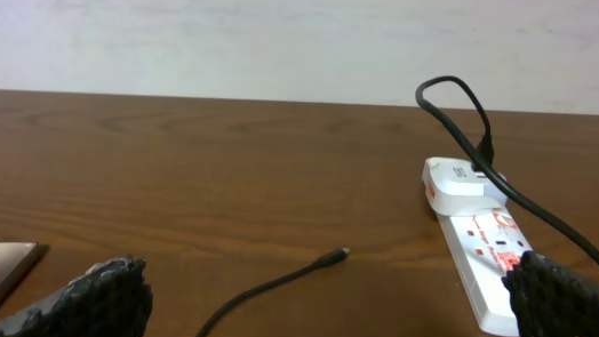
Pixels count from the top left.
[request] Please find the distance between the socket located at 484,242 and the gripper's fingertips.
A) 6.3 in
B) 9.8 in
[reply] B) 9.8 in
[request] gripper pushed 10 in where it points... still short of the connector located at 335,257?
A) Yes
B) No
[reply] B) No
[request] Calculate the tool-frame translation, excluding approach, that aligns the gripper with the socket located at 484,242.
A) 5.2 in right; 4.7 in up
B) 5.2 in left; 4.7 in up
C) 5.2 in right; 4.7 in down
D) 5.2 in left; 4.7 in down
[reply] C) 5.2 in right; 4.7 in down
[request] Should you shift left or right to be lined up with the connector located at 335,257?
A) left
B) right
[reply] B) right
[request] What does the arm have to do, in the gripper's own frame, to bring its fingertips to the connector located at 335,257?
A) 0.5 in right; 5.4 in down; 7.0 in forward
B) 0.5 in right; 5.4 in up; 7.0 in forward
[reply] A) 0.5 in right; 5.4 in down; 7.0 in forward
